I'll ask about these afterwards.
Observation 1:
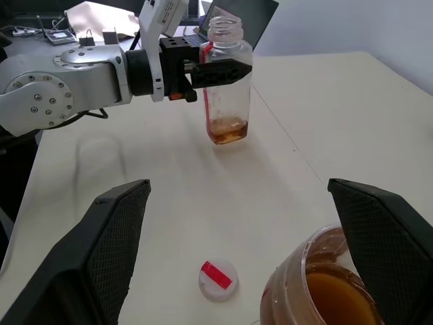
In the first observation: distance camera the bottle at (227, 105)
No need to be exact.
~37cm
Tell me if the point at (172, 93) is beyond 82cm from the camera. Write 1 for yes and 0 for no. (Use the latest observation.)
0
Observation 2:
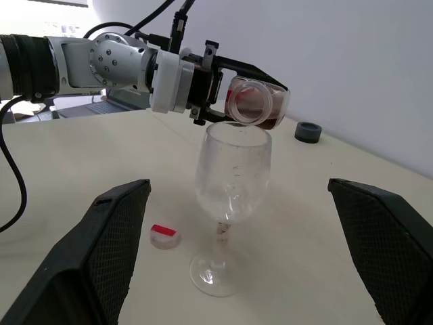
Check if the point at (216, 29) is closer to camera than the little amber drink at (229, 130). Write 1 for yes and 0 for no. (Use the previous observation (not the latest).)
1
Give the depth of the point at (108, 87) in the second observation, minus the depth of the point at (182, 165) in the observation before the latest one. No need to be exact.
-9cm
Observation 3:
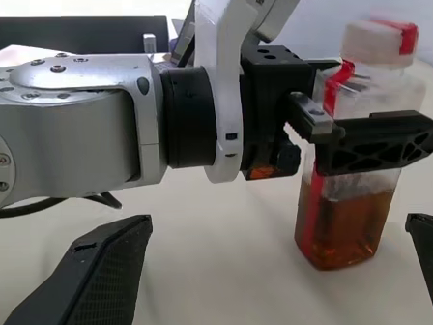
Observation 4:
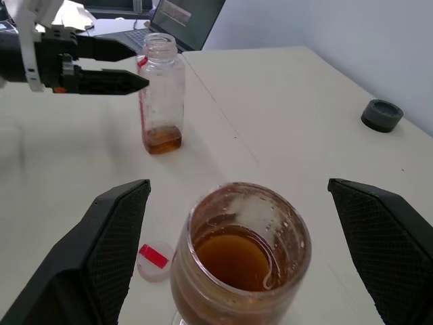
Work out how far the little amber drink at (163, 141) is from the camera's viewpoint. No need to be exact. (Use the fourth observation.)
~39cm
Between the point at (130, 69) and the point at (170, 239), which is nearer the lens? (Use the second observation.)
the point at (130, 69)
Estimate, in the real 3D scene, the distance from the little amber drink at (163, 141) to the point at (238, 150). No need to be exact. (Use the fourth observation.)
~12cm
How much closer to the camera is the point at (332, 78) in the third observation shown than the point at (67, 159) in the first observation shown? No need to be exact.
19cm
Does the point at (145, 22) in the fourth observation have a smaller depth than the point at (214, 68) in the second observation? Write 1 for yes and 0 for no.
0
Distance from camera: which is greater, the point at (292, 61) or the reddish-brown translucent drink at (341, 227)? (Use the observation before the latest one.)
the reddish-brown translucent drink at (341, 227)
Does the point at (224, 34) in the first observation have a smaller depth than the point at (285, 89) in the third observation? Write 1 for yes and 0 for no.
0
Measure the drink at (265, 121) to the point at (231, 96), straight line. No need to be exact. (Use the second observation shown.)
~4cm
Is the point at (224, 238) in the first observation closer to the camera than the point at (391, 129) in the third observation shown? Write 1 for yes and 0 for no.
0
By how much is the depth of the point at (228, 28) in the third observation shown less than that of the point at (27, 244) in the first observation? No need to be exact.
13cm
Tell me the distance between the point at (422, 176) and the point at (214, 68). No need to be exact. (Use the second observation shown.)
~58cm
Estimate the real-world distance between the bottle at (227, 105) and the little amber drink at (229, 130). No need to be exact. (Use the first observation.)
~5cm
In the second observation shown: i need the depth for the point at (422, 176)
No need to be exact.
~59cm
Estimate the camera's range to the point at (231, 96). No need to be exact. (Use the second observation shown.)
~26cm
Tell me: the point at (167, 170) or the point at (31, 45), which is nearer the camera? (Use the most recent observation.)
the point at (31, 45)
